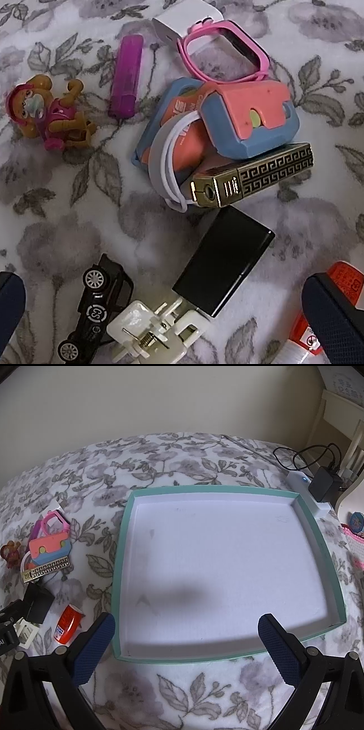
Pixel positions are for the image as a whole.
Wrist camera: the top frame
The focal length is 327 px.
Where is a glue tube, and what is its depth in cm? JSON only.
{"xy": [300, 345], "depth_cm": 14.6}
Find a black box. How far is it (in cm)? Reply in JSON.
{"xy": [224, 261], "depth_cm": 14.8}
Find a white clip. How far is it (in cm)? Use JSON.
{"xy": [153, 340], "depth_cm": 13.8}
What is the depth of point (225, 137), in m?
0.162
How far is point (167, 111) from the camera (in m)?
0.207
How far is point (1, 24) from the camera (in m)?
0.325
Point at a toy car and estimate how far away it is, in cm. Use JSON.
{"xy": [94, 308], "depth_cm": 16.0}
